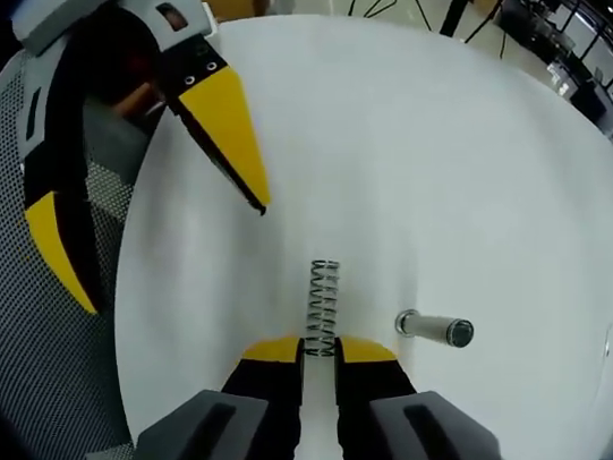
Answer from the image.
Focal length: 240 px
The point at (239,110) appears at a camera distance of eight centimetres.
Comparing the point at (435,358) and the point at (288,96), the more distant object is the point at (288,96).
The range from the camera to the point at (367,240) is fourteen centimetres.
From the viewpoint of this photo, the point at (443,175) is fifteen centimetres away.
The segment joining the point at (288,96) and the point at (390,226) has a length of thirteen centimetres.
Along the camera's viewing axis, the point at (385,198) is fifteen centimetres out.
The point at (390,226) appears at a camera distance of fourteen centimetres.
